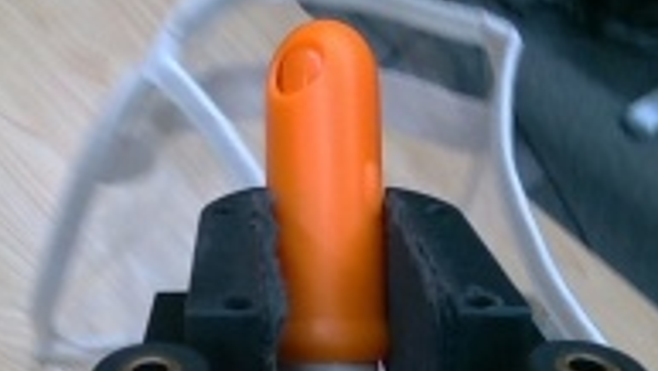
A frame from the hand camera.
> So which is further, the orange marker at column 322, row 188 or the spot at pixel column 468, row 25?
The spot at pixel column 468, row 25.
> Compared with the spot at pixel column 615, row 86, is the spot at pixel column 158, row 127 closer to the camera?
Yes.
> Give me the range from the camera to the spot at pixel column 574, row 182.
About 59.9 in.
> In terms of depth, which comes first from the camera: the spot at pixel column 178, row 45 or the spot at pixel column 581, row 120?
The spot at pixel column 178, row 45.
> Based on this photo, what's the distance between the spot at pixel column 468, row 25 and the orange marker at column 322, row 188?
About 6.8 in.
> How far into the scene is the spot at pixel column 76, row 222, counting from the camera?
About 10.0 in.
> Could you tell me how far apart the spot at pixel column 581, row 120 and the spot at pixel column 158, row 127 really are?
About 60.5 in.
